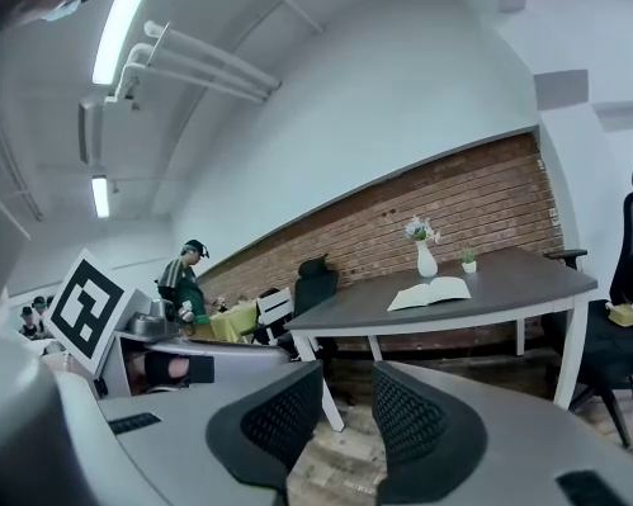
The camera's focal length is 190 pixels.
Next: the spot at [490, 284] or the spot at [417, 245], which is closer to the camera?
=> the spot at [490, 284]
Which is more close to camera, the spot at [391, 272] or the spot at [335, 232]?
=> the spot at [391, 272]
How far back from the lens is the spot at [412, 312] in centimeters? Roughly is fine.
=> about 57 cm
